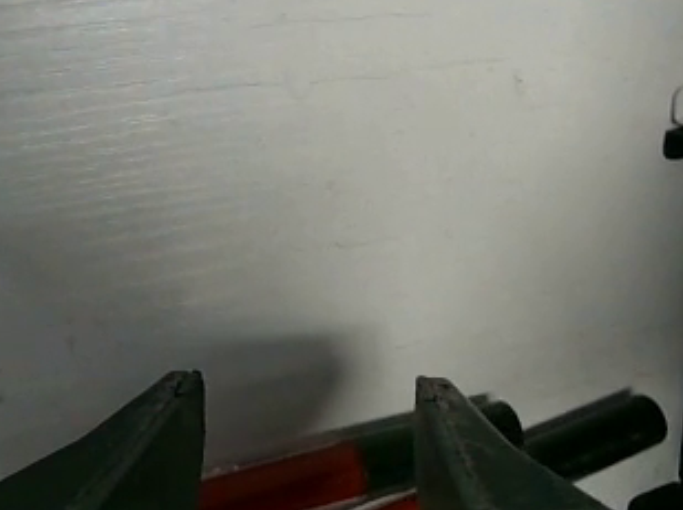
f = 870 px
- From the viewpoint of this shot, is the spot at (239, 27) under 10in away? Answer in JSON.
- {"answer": true}
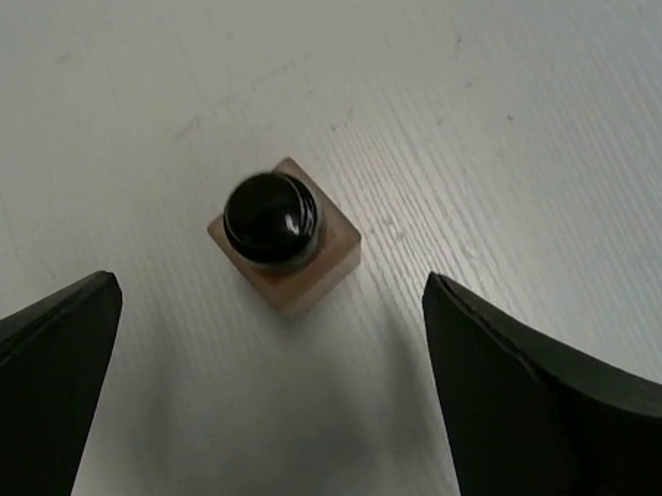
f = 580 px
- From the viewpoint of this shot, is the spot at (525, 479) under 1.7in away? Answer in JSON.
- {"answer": false}
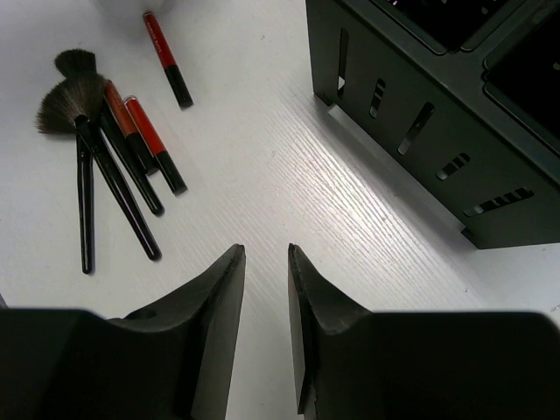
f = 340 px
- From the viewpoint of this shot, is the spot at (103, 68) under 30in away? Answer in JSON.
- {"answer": true}
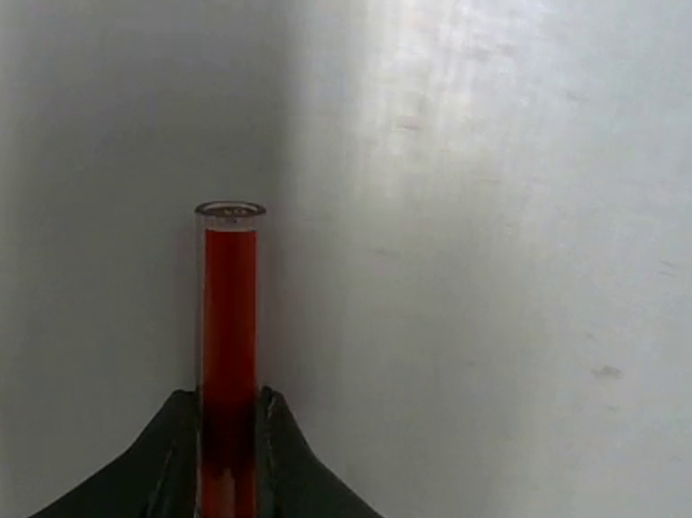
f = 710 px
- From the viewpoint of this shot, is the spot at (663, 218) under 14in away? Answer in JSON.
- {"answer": true}
